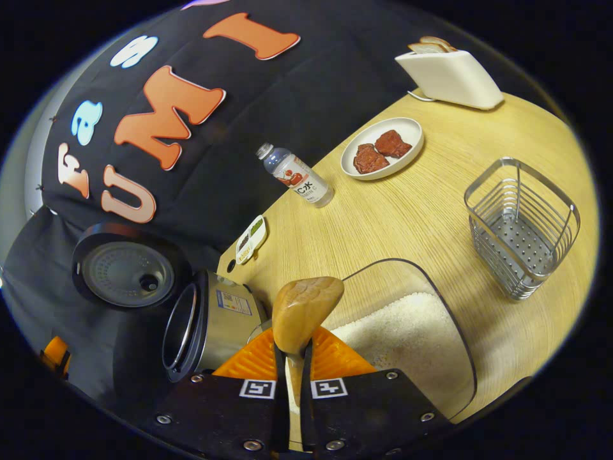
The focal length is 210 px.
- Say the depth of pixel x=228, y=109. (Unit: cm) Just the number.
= 46.7
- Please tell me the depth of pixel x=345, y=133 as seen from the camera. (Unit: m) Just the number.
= 0.573
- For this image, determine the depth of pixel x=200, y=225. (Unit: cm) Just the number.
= 73.6
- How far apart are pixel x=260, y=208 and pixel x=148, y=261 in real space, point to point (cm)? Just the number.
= 48.9
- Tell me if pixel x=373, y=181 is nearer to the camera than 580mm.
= yes
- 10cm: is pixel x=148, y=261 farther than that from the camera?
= yes
